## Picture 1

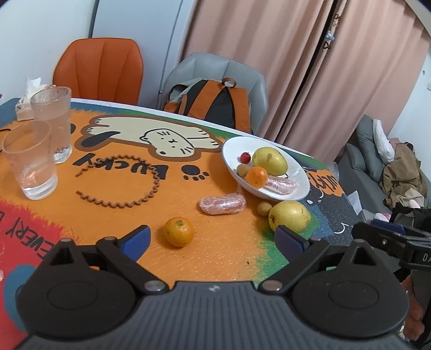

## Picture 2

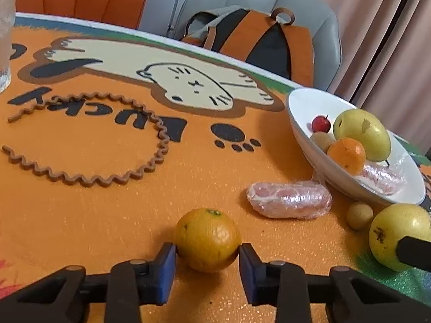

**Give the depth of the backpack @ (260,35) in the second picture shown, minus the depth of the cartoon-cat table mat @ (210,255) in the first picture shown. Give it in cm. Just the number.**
41

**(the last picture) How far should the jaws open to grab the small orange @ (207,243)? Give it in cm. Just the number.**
3

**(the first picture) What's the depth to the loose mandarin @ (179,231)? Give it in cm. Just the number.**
24

